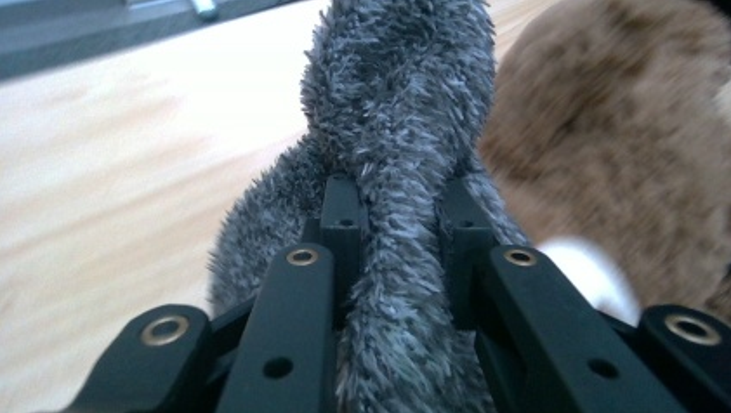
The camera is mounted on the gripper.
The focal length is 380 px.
Q: What's the spatial distance between the surface at [73, 122] and the fuzzy grey cloth @ [389, 172]? I need it in centimeters. Digits only.
A: 30.7
Q: What's the spatial distance between the surface at [372, 157] and the surface at [428, 281]? I need it in centimeters. Digits only.
A: 3.7
Q: What's the spatial distance between the surface at [49, 216] and the surface at [49, 297]? I need it in centimeters. Digits only.
A: 5.9
Q: What's the spatial distance between the surface at [131, 169] and the surface at [46, 252]? I need it in centimeters. Digits only.
A: 7.3
